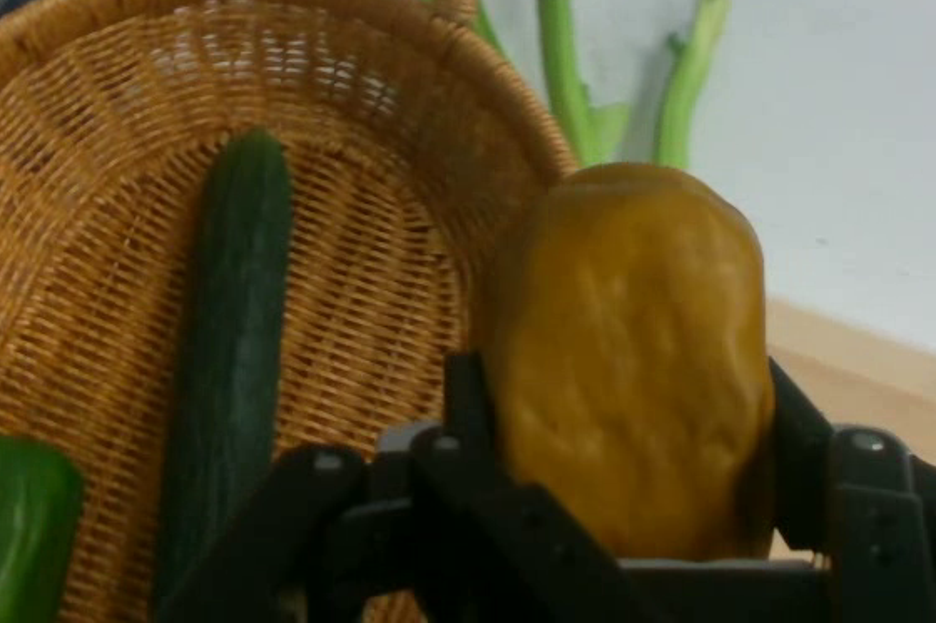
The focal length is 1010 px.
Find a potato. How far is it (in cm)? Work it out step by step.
Pixel: (629, 356)
Edges: (487, 375), (765, 354)
Span in pixels = √((765 - 487)² + (375 - 354)²) = 279 px
Actual span ≈ 4.2 cm
Distance = focal length × actual span / span in pixels = 1010 × 4.2 / 279 = 15.2 cm
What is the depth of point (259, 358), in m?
0.363
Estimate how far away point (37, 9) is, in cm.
37.2
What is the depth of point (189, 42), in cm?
40.8
